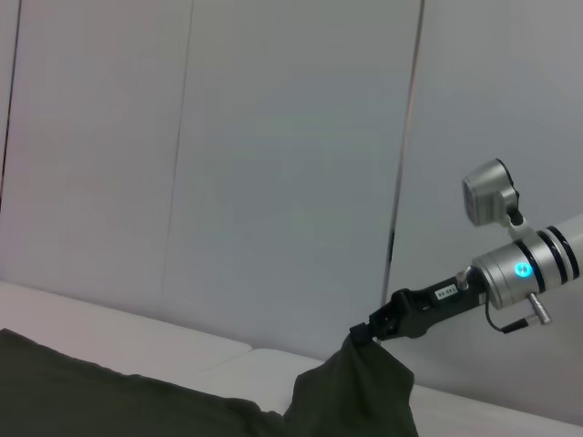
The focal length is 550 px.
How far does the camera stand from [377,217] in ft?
2.645

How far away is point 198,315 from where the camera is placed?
3.079ft

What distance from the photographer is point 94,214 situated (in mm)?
1028

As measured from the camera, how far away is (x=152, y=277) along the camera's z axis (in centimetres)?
97.7

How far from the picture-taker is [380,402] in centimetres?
54.6

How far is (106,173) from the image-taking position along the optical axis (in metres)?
1.016

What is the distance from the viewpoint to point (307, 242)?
2.799 feet

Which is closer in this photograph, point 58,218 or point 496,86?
point 496,86

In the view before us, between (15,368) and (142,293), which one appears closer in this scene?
(15,368)

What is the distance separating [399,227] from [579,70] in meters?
0.299

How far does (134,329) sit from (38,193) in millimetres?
381

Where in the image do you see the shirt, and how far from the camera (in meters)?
(361, 391), 0.552 meters

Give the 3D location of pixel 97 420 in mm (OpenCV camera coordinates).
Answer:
(-177, 187, 527)

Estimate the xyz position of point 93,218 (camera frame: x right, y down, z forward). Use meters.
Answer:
(-0.353, -0.006, 1.029)

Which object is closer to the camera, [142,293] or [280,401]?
[280,401]

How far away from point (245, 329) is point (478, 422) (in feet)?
1.258

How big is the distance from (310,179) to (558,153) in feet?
1.111

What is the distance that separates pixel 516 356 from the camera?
733mm
